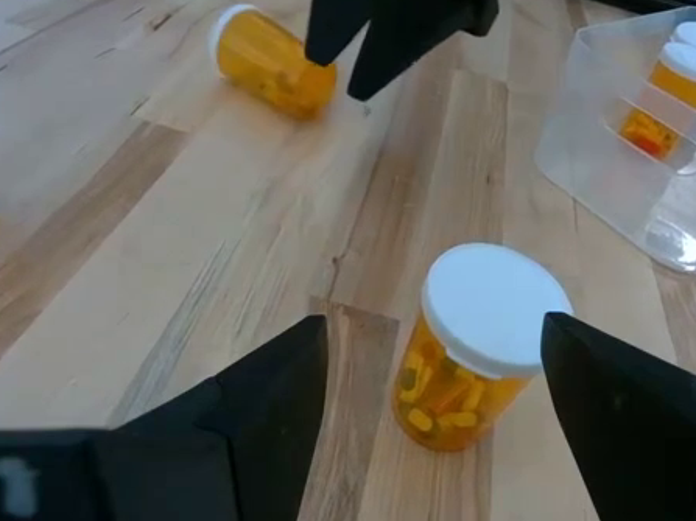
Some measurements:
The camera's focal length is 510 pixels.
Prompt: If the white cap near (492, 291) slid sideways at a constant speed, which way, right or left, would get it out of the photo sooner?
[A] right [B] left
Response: A

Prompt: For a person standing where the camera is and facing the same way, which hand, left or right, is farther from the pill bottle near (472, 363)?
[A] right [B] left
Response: B

